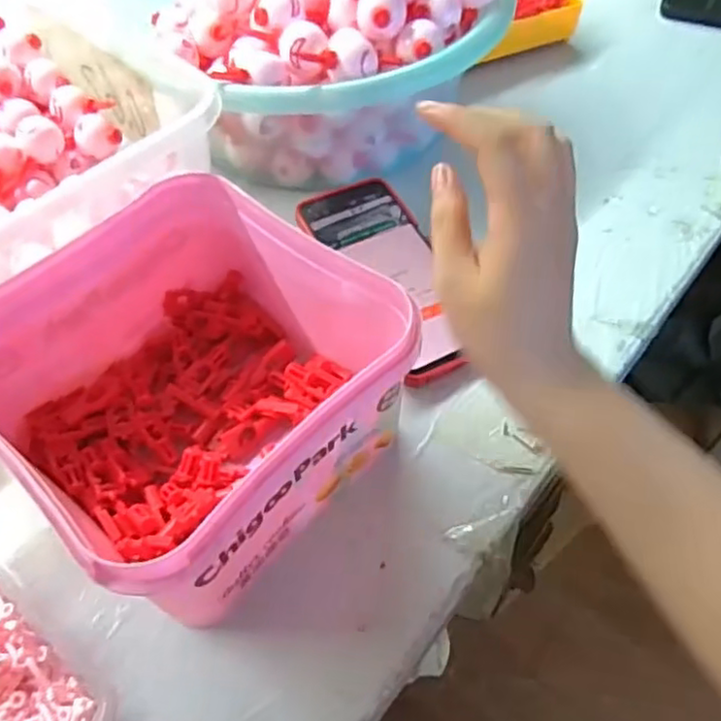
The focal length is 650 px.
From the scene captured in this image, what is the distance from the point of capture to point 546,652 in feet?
3.25

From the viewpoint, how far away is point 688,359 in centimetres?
75.0

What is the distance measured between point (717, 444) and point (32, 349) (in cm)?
89.2

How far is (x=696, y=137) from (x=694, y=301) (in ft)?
0.72

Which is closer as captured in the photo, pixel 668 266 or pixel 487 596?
pixel 487 596

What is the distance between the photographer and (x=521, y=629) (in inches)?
39.53

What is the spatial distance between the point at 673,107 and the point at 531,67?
140 mm

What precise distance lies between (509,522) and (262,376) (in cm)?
17.6

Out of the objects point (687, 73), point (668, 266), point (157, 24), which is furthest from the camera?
point (687, 73)

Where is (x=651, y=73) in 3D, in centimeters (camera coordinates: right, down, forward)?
(27.7, -27.2, 64.3)

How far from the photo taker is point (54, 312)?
0.38 metres

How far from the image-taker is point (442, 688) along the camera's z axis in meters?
0.98

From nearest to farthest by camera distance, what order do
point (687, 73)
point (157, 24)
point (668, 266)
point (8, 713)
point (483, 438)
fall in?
1. point (8, 713)
2. point (483, 438)
3. point (668, 266)
4. point (157, 24)
5. point (687, 73)

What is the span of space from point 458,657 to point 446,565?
74.2 centimetres

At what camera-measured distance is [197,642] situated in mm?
336

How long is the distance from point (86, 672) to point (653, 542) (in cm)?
29.2

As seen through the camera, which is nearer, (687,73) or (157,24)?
(157,24)

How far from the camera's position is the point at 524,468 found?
1.280 feet

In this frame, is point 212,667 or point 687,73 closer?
point 212,667

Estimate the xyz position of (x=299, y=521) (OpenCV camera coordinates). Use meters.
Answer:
(-0.034, 0.089, 0.352)

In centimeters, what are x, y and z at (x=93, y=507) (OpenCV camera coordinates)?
(-14.9, 8.2, 35.6)

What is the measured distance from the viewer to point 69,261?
0.37 metres

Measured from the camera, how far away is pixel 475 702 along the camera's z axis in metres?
0.98
